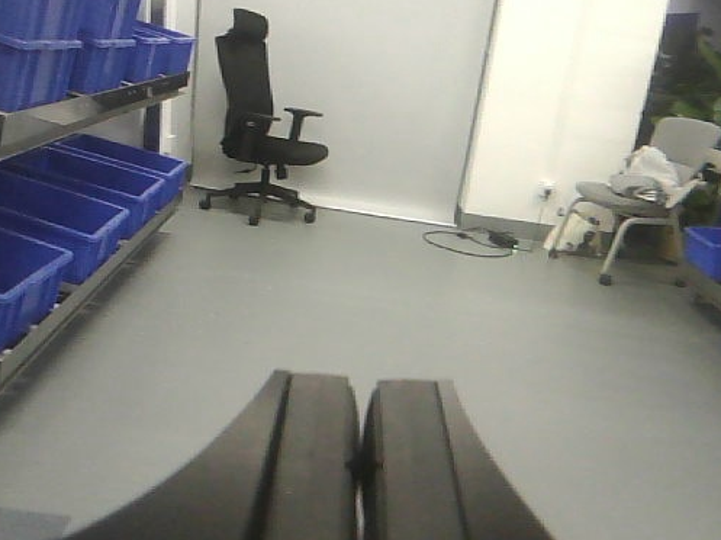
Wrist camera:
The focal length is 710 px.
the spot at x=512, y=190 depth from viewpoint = 4.30 metres
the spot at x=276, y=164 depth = 3.98 metres
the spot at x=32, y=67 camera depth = 1.60 metres
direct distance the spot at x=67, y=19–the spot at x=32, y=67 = 0.21 metres
